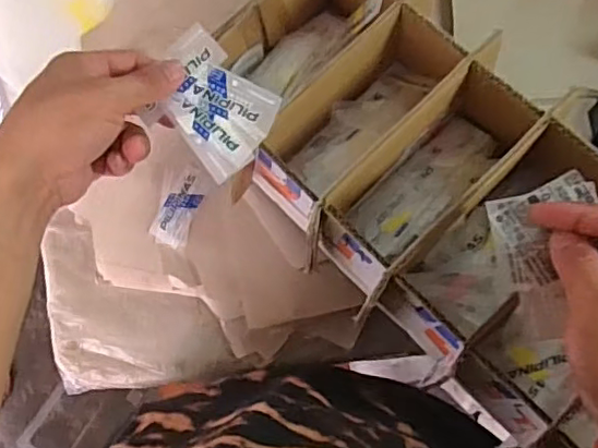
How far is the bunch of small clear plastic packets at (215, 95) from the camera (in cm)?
41.5
